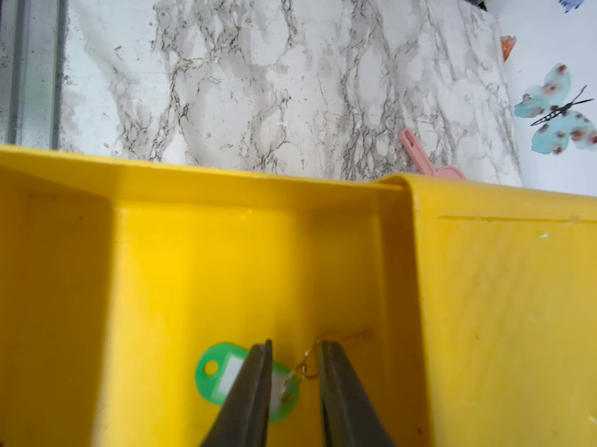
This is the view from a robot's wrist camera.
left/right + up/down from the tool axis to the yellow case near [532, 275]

Right 96 mm and up 13 mm

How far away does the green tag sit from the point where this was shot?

134 mm

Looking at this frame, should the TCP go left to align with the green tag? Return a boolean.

True

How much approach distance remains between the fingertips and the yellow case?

27 mm

